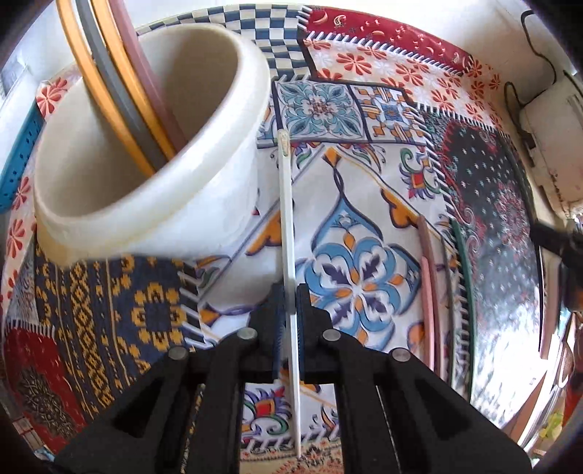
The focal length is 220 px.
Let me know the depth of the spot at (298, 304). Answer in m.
about 0.104 metres

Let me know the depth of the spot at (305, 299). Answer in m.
about 0.106 metres

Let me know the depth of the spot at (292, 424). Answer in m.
about 0.121 metres

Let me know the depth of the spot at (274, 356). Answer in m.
about 0.073 metres

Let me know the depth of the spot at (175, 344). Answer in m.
about 0.125 metres

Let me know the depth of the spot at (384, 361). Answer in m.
about 0.068 metres

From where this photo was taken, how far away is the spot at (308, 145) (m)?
about 0.165 metres

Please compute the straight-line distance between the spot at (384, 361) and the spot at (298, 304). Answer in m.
about 0.050 metres

